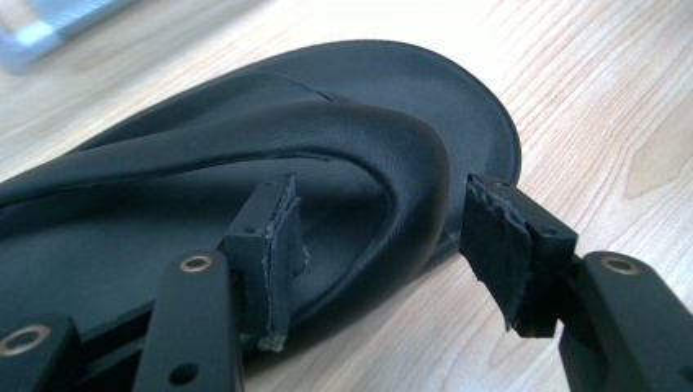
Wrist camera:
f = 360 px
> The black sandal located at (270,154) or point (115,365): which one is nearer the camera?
point (115,365)
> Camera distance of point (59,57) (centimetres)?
around 16.5 cm
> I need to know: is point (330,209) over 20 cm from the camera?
no
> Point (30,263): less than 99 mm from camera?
no
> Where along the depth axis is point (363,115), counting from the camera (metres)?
around 0.107 m
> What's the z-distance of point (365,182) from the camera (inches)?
around 5.8 in
